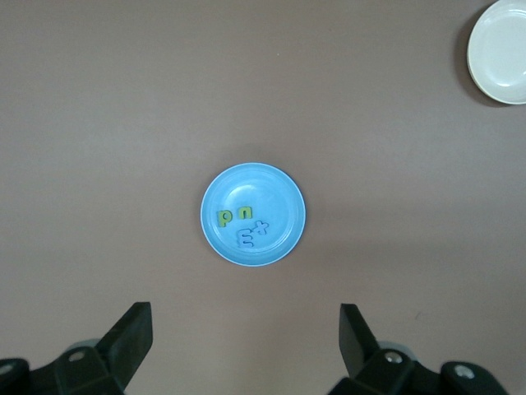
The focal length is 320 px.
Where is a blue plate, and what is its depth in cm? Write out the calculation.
Location: (283, 197)
Opposite edges: (200, 214), (306, 214)
Size in pixels = 306 - 200 = 106 px
True size ≈ 20.2 cm
Distance from the camera = focal length * true size / size in pixels = 320 * 20.2 / 106 = 61.0 cm
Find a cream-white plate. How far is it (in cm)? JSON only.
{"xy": [498, 51], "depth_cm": 62.0}
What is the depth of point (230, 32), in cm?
60.2
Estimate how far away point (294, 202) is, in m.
0.621
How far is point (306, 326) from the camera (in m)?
0.658
